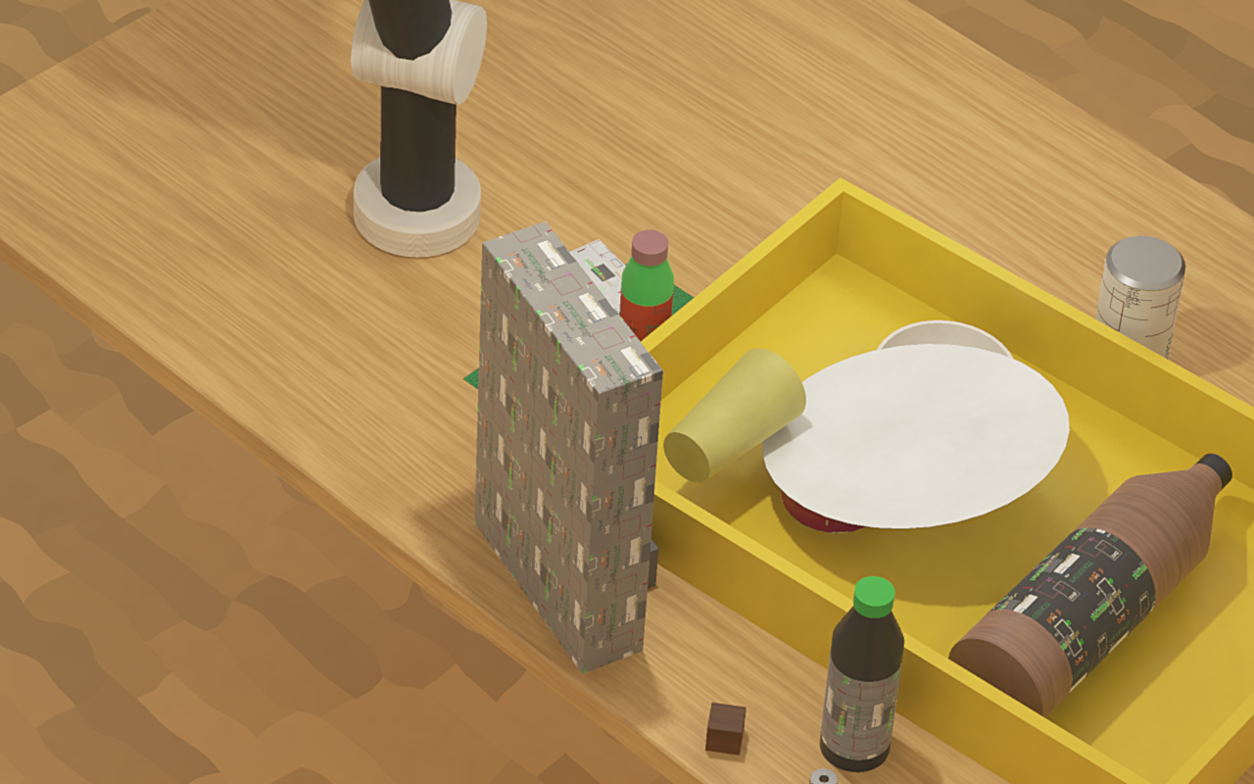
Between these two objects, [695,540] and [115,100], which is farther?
[115,100]

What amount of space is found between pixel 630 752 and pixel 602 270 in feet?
2.18

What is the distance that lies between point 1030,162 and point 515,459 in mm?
702

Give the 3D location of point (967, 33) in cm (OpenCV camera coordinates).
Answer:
(39.8, -41.8, 472.3)

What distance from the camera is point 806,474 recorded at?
10.612ft

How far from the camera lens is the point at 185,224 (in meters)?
3.49

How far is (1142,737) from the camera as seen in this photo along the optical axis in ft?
10.24

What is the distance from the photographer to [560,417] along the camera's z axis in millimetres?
3012

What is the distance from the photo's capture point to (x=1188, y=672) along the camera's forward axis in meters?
3.17

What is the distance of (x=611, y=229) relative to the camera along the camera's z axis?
138.34 inches

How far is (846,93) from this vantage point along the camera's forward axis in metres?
3.66

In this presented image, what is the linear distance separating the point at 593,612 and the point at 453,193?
0.53m

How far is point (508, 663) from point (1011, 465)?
90.8 centimetres

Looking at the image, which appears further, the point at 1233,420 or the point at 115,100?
the point at 115,100

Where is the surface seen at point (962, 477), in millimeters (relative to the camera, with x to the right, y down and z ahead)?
(267, 68, 3217)

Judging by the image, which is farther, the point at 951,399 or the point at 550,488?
the point at 951,399

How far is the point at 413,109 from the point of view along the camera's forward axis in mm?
3386
